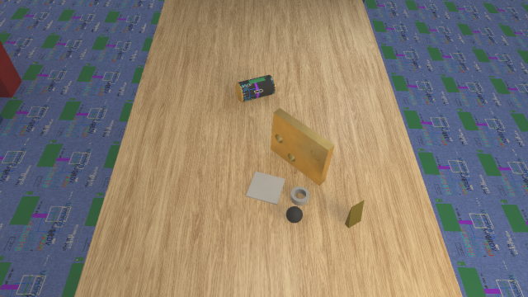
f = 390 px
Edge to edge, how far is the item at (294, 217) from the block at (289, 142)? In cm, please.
11
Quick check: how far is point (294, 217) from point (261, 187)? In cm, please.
14
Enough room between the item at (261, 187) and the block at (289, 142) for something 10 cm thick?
No
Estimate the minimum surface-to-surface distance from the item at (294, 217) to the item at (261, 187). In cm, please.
4
